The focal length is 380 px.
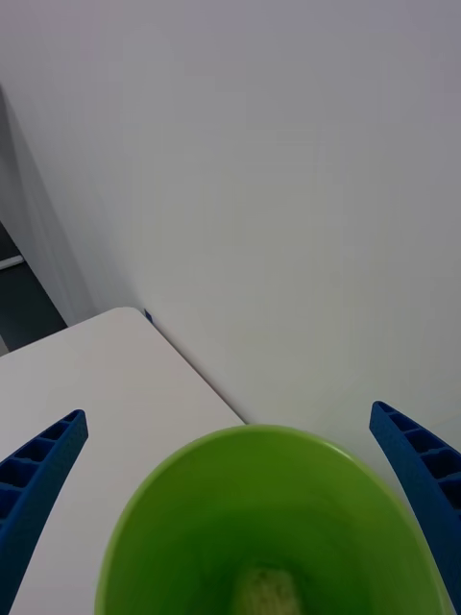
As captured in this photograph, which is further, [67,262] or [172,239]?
[67,262]

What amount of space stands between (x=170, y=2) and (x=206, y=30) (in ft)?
0.173

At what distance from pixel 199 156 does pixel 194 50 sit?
0.284ft

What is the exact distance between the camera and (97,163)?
599mm

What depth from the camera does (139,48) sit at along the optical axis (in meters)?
0.374

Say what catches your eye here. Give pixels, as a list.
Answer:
- trash (266, 588)

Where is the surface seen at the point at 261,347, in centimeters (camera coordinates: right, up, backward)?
(3.8, -4.0, -41.3)

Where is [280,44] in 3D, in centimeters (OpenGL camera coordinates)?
(3.5, 17.2, -24.2)

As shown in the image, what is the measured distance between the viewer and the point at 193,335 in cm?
55.8

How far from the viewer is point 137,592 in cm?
20.8

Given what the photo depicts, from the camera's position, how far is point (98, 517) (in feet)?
1.349

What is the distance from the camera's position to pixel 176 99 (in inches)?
14.13

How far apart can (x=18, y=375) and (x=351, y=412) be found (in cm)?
49.1

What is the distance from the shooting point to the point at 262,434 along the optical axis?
0.243 m

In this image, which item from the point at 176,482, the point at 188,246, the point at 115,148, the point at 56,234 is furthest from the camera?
the point at 56,234

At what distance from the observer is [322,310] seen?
1.023ft

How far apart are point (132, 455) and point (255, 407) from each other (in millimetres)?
166
